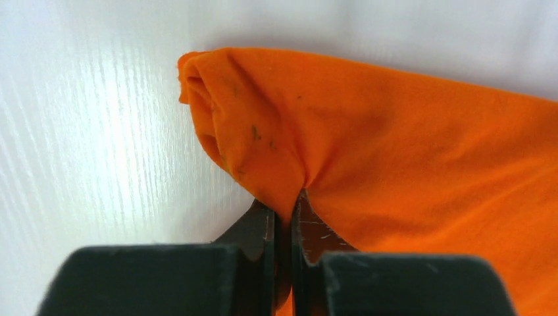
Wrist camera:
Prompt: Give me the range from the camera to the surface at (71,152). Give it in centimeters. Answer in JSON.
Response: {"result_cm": 14.3}

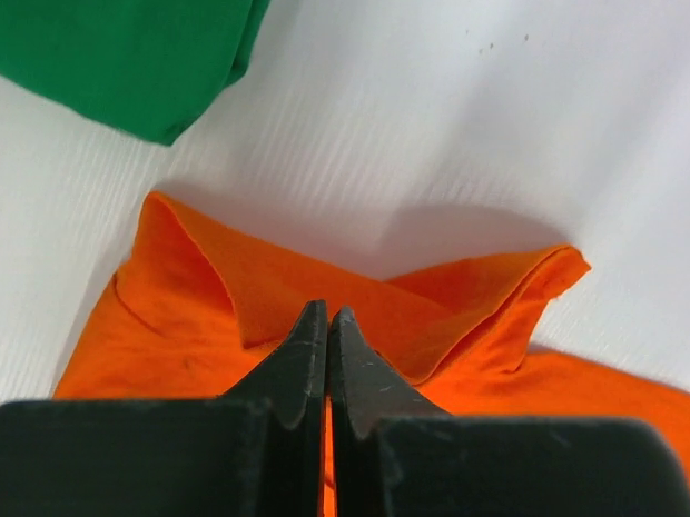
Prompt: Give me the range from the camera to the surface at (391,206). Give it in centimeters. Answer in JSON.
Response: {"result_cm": 21.0}

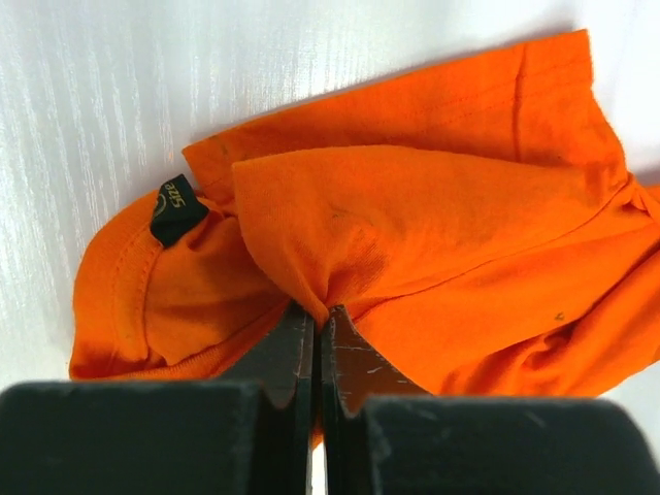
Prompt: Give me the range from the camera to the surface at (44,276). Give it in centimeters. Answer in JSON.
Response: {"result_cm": 13.7}

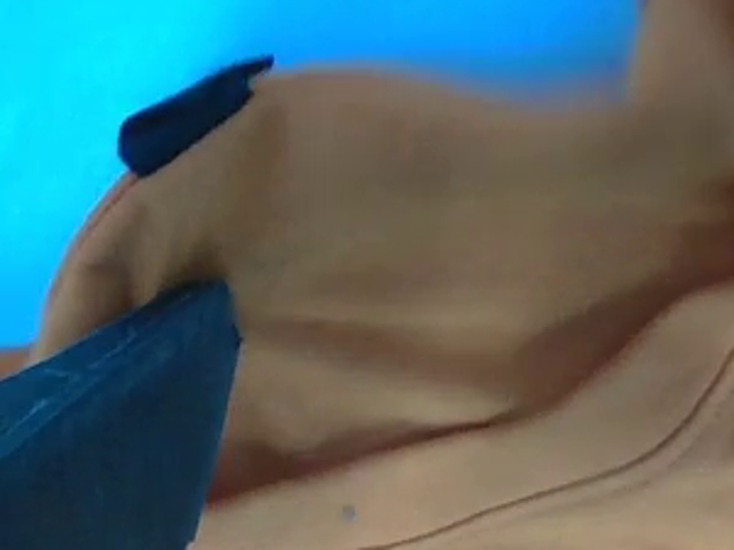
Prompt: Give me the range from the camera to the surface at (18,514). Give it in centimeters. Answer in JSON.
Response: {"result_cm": 9.9}

